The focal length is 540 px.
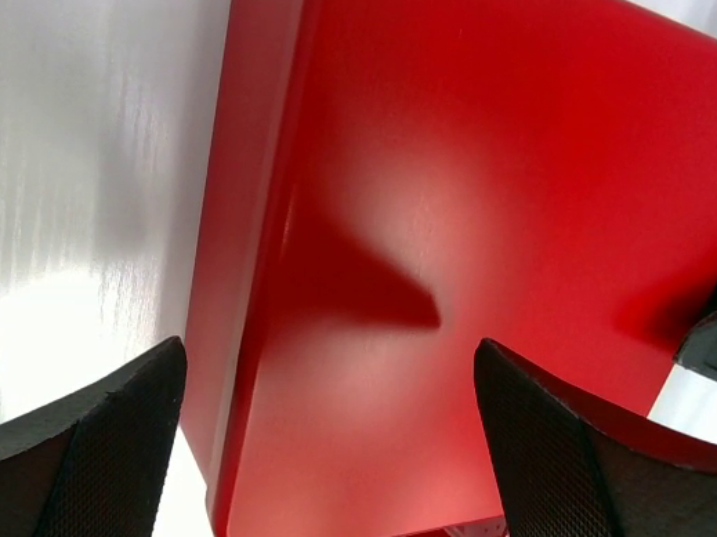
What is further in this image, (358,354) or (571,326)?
(571,326)

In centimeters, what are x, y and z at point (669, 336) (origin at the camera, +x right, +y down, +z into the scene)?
(11.8, 2.6, 20.7)

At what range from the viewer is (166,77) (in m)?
0.16

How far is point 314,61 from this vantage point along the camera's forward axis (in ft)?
0.37

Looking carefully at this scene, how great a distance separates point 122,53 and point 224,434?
11.0 cm

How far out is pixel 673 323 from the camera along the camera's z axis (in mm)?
205

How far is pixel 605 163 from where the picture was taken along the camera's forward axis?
15.8cm

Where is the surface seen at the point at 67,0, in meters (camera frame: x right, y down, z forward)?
(-0.076, -0.070, 0.140)

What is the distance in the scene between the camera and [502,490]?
126 mm

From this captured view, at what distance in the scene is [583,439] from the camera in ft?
0.28

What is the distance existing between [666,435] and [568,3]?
10.0 centimetres

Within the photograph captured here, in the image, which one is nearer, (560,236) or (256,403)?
(256,403)

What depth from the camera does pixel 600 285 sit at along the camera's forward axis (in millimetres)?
178

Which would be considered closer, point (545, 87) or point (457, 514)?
point (545, 87)

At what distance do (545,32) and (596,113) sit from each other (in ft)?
0.10

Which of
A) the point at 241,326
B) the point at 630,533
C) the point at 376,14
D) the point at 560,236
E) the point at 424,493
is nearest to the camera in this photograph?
the point at 630,533

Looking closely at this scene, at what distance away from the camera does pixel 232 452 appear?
14.3 centimetres

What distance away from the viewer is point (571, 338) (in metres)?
0.18

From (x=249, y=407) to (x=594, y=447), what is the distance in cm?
8.6

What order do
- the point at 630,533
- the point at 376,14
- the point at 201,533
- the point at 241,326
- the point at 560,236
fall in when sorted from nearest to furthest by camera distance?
the point at 630,533
the point at 376,14
the point at 241,326
the point at 560,236
the point at 201,533

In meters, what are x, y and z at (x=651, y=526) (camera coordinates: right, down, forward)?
(0.037, 0.032, 0.067)

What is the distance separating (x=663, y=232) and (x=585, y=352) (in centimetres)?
4.8

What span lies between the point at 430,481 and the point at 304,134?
0.12 metres
